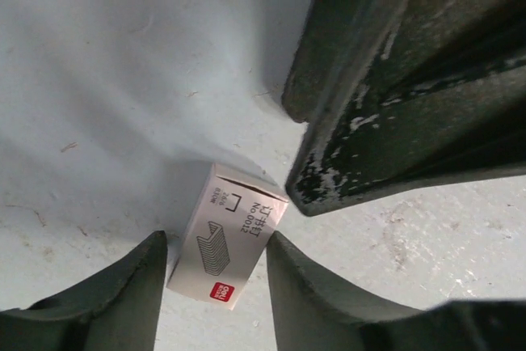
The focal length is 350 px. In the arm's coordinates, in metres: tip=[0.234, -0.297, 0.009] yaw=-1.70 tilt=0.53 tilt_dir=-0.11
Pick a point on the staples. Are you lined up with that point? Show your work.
Staples: pixel (227, 234)
Spot straight below the gripper: (215, 236)
Offset right in the picture ≈ 0.005 m
Offset up in the picture ≈ 0.008 m
Picture right, in the arm's axes = (cos(yaw), sin(yaw)) = (cos(-1.70), sin(-1.70)) = (-0.129, -0.992)
Picture up, in the arm's axes = (-sin(yaw), cos(yaw)) = (0.992, -0.129)
Move = offset right · picture right + offset up · picture up = 0.005 · (-0.129, -0.992) + 0.008 · (0.992, -0.129) = (0.007, -0.006) m
Goal = tip + move = (0.234, -0.297) + (0.007, -0.006) = (0.241, -0.303) m
Length of the move = √(0.007² + (-0.006)²) = 0.009 m
Lined up (within 0.02 m)? 0.009 < 0.02, so yes
